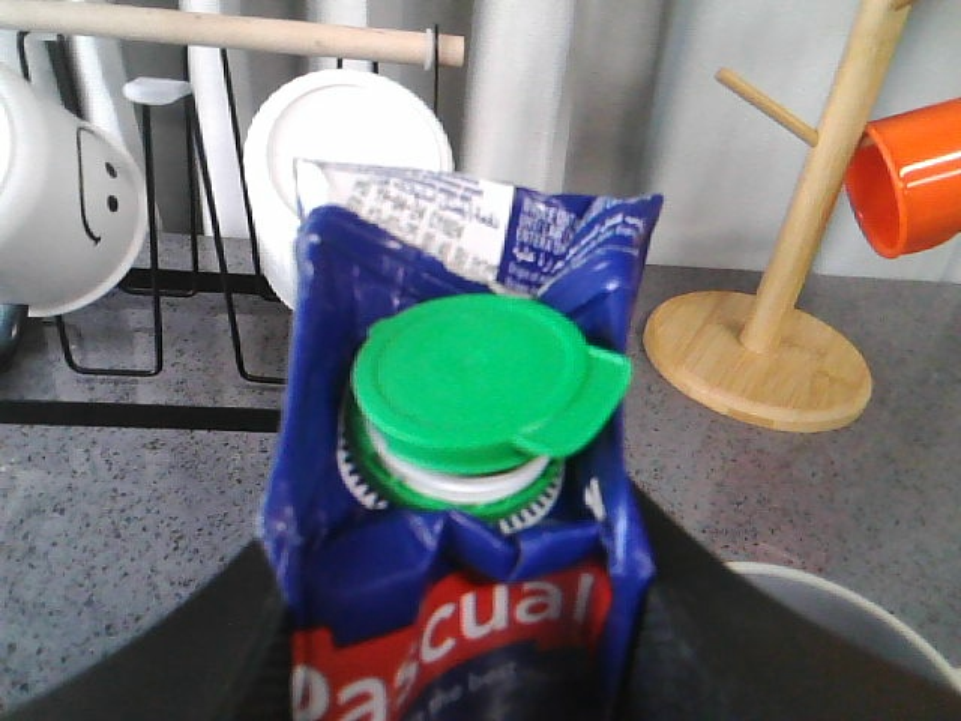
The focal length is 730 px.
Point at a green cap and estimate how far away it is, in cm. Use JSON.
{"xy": [475, 382], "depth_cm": 8.6}
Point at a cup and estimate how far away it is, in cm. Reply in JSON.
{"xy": [903, 179], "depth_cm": 36.3}
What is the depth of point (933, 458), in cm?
38.6
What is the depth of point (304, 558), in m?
0.081
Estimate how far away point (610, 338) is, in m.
0.097
